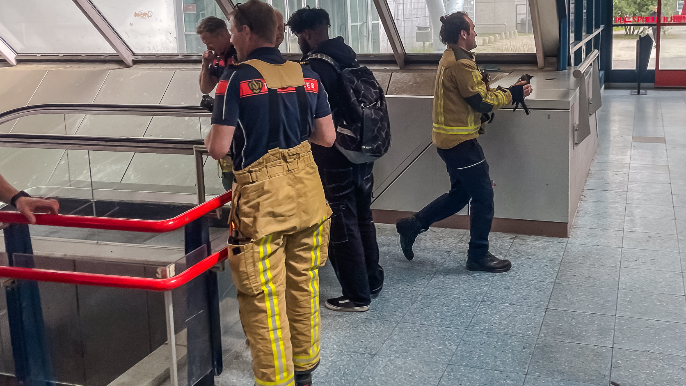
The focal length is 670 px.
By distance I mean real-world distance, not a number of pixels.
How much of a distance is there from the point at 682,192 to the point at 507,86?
2.05m

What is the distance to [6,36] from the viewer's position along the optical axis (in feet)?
28.1

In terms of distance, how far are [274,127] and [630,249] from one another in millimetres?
3006

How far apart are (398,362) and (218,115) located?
1429mm

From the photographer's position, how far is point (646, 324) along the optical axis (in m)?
3.42

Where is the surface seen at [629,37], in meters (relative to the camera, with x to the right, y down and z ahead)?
(5.73, -3.10, 13.19)

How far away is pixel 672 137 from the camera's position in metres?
8.20

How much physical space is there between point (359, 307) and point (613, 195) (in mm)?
3195

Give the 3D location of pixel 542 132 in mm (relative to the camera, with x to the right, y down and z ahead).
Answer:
(1429, -431, 4756)

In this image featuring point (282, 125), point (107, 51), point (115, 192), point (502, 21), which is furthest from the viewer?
point (107, 51)

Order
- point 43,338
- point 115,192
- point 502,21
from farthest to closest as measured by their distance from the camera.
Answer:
point 502,21, point 115,192, point 43,338

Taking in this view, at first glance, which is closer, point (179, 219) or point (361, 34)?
point (179, 219)

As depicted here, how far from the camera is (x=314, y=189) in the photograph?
9.30 feet

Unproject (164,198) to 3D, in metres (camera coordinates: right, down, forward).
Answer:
(-1.13, 0.03, 4.29)

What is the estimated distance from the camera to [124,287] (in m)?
2.70

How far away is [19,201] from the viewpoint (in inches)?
107

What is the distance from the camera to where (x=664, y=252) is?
4.45 metres

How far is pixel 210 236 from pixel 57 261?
690 mm

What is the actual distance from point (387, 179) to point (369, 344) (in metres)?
2.15

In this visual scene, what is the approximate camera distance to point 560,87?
5102 mm

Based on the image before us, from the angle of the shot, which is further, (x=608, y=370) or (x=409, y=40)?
(x=409, y=40)

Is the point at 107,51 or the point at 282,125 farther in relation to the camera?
the point at 107,51

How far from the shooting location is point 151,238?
363 cm
